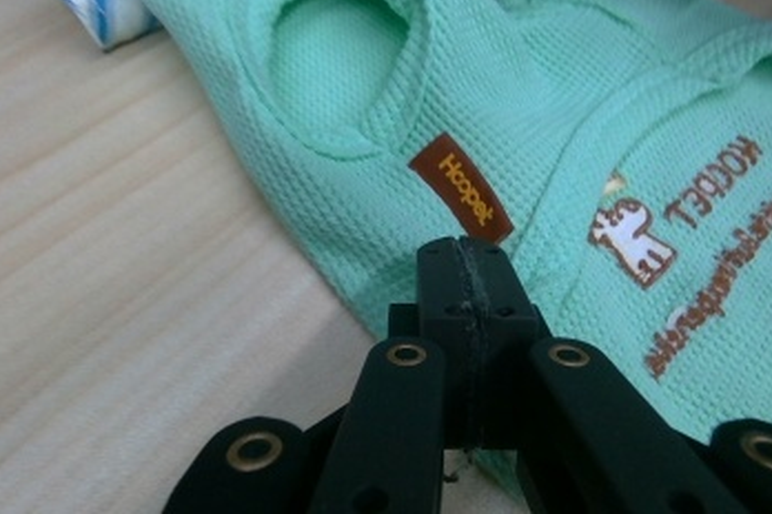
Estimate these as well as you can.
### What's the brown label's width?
Approx. 0.01 metres.

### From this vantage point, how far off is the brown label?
Approx. 0.11 metres.

